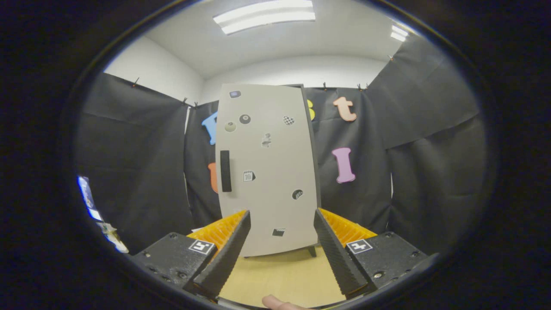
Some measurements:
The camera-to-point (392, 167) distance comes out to 85.3cm.
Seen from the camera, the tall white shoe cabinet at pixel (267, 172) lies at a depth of 46.5cm.
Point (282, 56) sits 159.1cm from the camera.
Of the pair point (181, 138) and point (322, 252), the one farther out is point (181, 138).
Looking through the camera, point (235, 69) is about 169.0cm away.
